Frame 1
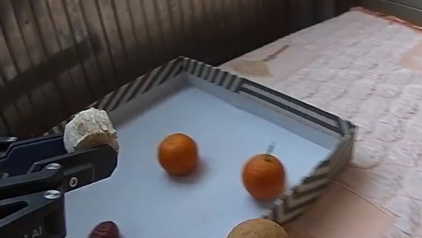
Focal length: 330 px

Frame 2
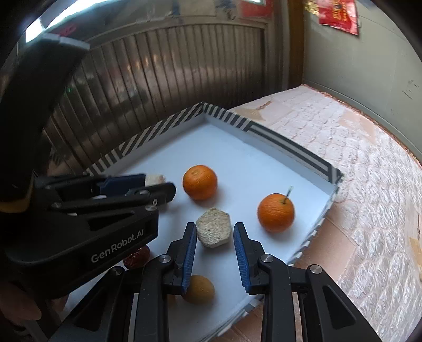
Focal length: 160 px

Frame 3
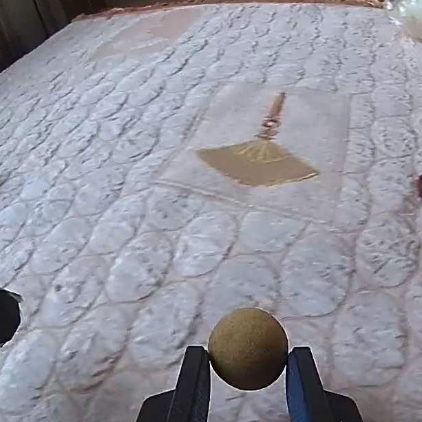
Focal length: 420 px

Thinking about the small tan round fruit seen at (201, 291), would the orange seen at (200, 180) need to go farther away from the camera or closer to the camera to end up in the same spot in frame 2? closer
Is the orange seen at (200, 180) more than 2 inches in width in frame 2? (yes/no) no
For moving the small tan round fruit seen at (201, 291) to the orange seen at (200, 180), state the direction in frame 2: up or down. up
